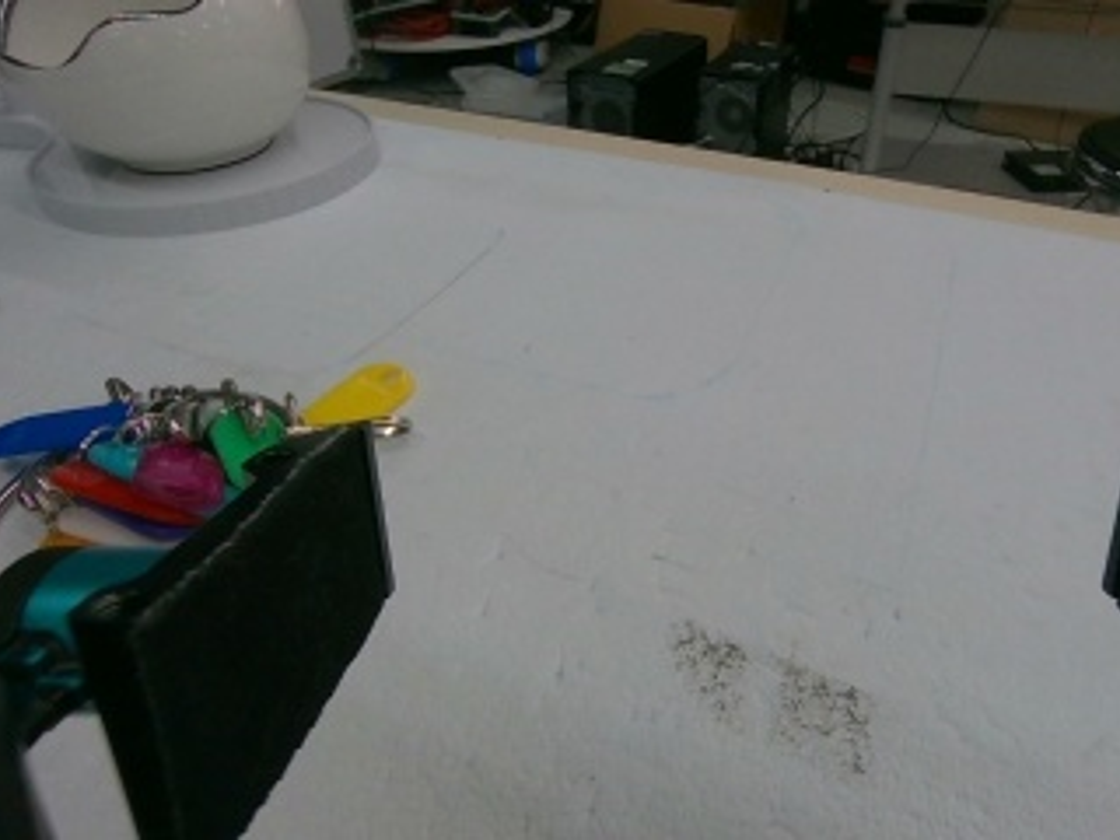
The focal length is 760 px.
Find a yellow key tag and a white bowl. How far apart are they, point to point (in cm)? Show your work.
Yellow key tag: pixel (369, 393), depth ≈ 25.9 cm
White bowl: pixel (162, 78), depth ≈ 33.0 cm
Offset in the image plane ≈ 18.4 cm
Depth offset = 33.0 - 25.9 = 7.1 cm
Straight-line distance = sqrt(offset in the image plane^2 + depth offset^2) = sqrt(18.4^2 + 7.1^2) = 19.7 cm
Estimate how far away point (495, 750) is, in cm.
16.7
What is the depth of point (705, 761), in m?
0.166
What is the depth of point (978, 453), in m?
0.243
